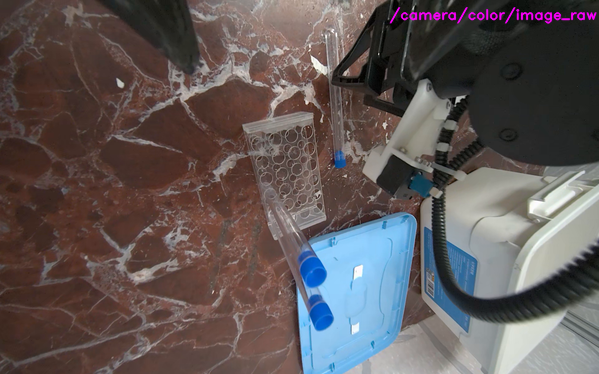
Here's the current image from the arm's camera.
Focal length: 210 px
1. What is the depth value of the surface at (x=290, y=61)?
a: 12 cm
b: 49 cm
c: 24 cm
c: 24 cm
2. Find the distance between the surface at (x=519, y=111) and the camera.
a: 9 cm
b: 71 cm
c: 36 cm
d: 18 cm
a: 9 cm
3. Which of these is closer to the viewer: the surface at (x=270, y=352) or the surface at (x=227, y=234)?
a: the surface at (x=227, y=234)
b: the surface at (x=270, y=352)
a: the surface at (x=227, y=234)
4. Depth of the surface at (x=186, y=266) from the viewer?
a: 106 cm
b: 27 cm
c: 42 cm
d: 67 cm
b: 27 cm
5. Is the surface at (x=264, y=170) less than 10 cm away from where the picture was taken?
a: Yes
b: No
b: No
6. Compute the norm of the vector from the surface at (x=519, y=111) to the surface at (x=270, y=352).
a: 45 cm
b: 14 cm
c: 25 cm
a: 45 cm
